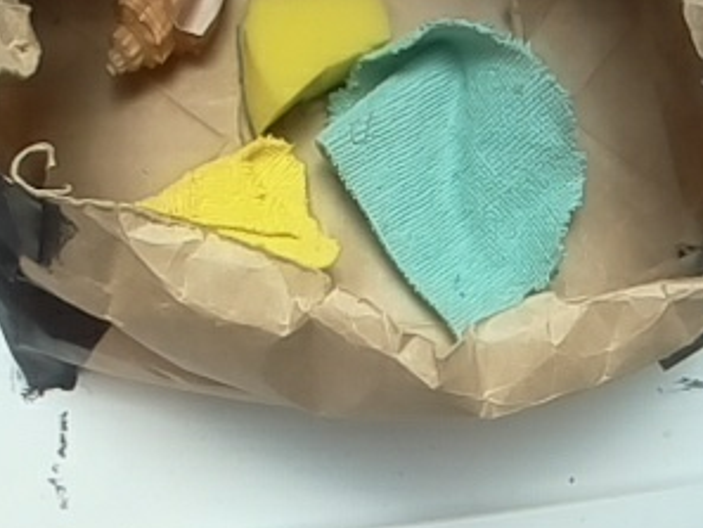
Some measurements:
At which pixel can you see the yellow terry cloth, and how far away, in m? (247, 200), 0.297 meters
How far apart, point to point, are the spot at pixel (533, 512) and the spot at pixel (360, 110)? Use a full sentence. The vector from the spot at pixel (533, 512) to the spot at pixel (360, 110) has a length of 0.161 meters.
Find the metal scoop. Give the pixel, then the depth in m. I can't answer that: there isn't a metal scoop in the photo.
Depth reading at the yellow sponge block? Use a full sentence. Along the camera's viewing axis, the yellow sponge block is 0.304 meters out.
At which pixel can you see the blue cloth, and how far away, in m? (458, 164), 0.296 meters
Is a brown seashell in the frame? Yes.
